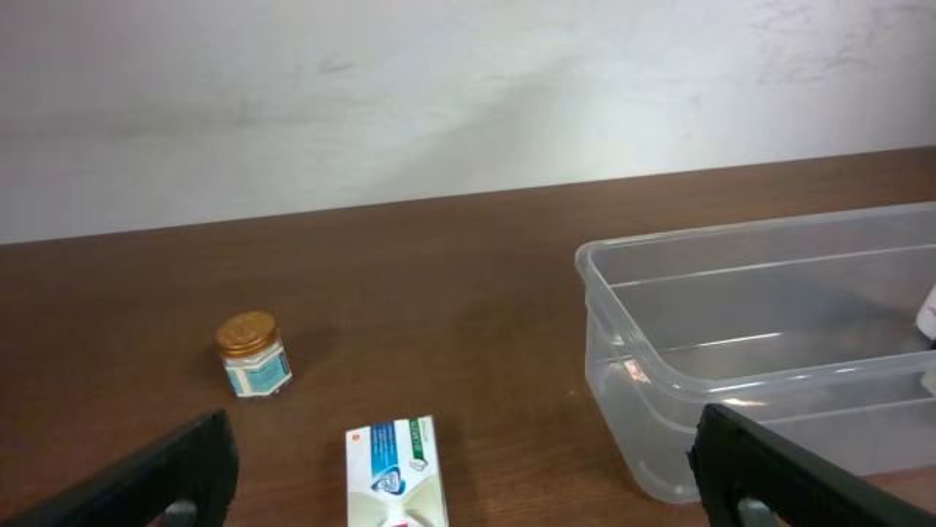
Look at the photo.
**Question:** Report x, y, z in cm for the gold-lidded jar, relative to the camera, with axes x right, y down, z forward.
**Answer:** (-14.3, 5.7, 31.0)

